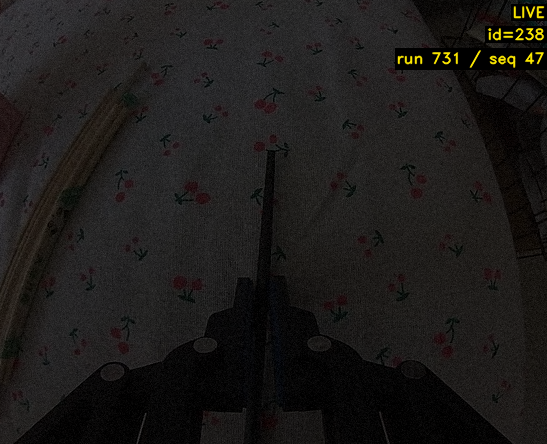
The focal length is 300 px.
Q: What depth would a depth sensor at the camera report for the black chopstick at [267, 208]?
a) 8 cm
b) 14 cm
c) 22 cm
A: b
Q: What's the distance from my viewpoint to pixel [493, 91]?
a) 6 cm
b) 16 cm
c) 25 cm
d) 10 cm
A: c
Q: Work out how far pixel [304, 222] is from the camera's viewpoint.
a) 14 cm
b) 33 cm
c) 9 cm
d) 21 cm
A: a
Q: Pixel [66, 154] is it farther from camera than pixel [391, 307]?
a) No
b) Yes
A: b
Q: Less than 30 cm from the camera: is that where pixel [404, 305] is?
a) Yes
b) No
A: a
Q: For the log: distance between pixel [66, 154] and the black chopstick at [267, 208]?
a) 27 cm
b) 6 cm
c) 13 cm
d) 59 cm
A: c
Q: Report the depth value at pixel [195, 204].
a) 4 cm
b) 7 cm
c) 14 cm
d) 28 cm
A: c
